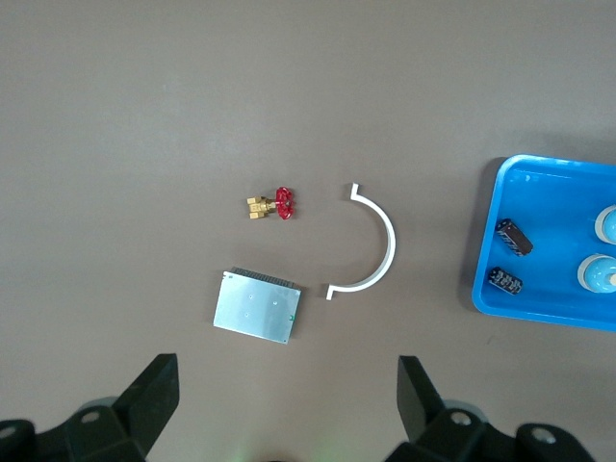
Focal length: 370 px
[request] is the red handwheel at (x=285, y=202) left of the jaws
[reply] yep
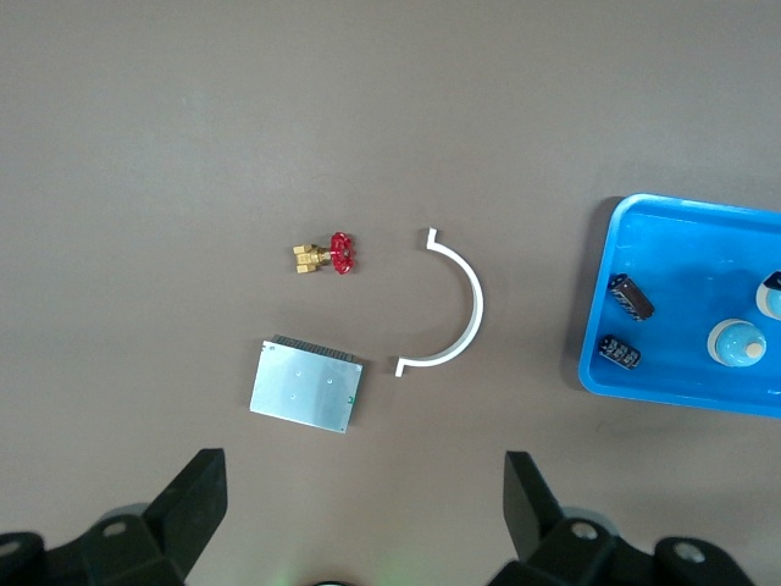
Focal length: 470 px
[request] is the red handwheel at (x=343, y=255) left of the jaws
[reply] yep
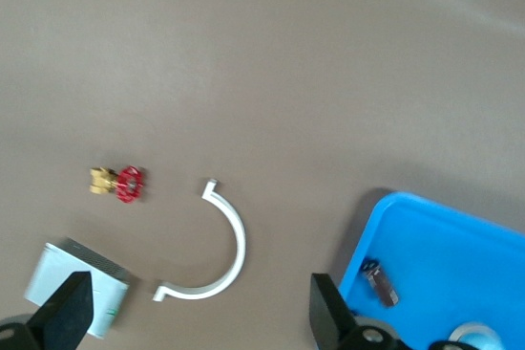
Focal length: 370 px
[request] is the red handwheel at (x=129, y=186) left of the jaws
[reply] yep
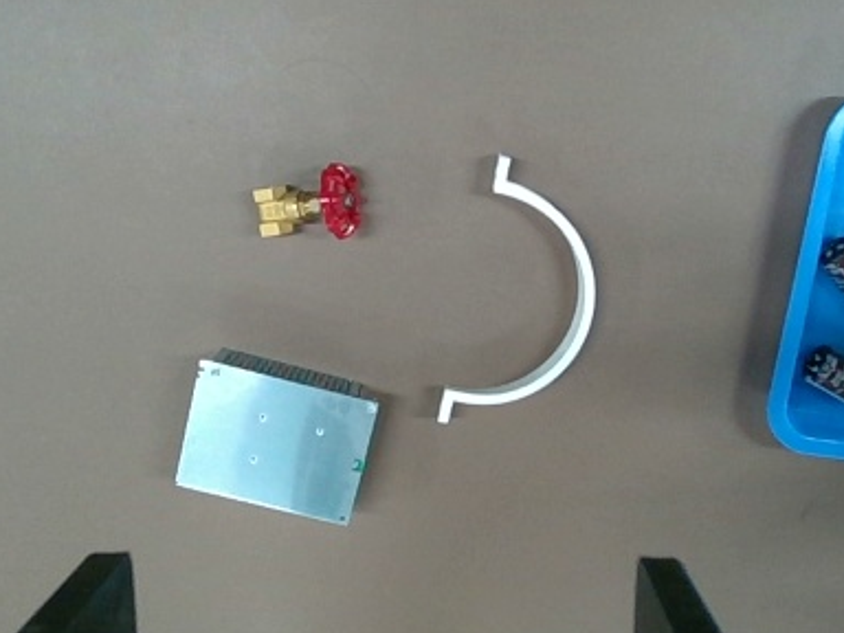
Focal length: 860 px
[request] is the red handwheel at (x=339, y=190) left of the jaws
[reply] yep
